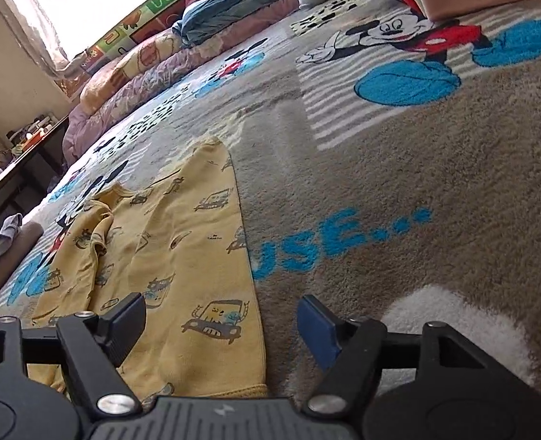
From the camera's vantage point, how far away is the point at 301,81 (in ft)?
1.429

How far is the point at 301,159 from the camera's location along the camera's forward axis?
0.278m

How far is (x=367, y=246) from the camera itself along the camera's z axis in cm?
17.7

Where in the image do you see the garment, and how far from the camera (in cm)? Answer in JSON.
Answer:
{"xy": [173, 238], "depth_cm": 26.8}

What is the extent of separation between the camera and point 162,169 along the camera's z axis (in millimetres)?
465

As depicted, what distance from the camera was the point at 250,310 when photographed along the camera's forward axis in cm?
18.5

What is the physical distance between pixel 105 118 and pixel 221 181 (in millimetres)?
1323

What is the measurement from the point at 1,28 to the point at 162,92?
4.499ft

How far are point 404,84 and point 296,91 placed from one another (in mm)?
157

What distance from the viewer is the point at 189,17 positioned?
3.948 feet

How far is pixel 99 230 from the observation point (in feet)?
1.204

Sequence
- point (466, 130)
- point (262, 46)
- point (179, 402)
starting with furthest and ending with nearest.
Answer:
1. point (262, 46)
2. point (466, 130)
3. point (179, 402)

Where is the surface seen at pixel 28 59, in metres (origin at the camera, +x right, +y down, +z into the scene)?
(-1.428, -0.985, 1.636)

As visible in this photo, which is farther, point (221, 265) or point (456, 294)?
point (221, 265)

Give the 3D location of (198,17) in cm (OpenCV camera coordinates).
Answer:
(-25.2, -77.1, 118.7)

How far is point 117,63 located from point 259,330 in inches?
67.49

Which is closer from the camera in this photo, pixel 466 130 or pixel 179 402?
pixel 179 402

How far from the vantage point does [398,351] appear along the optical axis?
86mm
